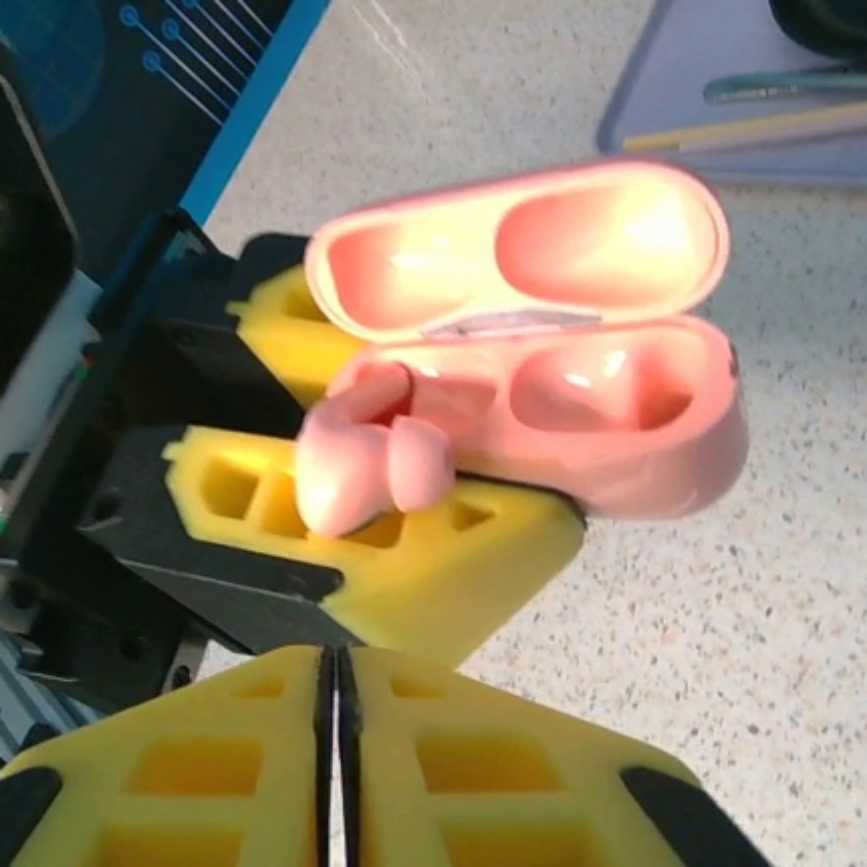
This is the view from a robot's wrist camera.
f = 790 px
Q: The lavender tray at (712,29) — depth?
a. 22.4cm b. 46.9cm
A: b
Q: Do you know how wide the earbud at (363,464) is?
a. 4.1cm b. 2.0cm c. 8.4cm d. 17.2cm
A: b
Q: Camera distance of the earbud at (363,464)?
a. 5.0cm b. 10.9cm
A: b
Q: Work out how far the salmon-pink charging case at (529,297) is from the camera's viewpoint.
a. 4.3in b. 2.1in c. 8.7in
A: a
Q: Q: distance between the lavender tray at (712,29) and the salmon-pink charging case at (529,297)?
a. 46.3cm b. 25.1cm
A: a
